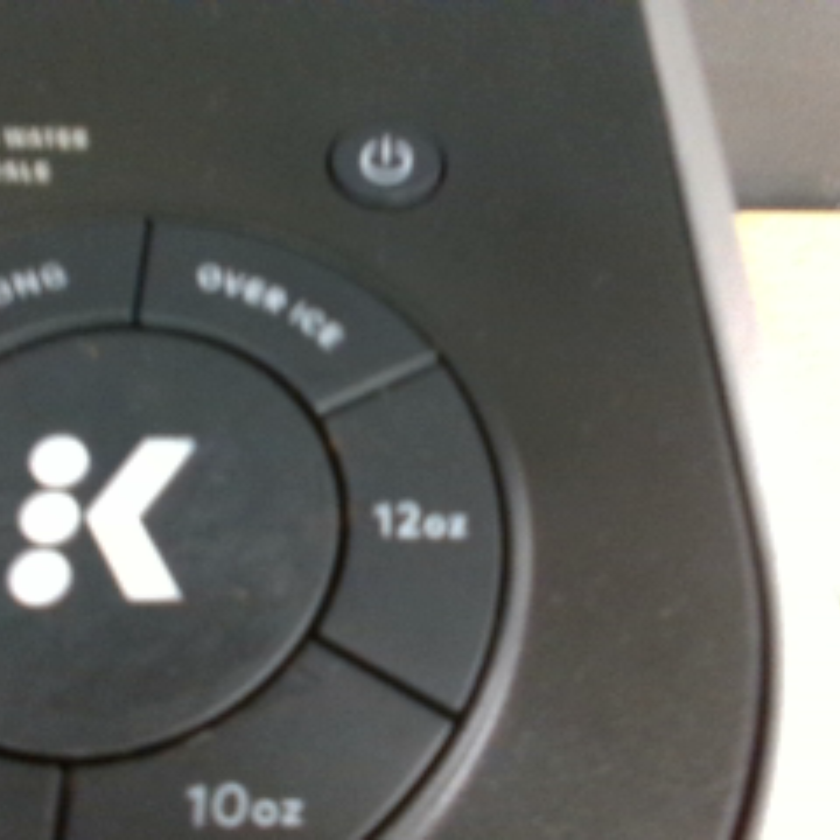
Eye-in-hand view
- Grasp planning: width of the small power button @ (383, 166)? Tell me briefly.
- Something like 1.1 cm.
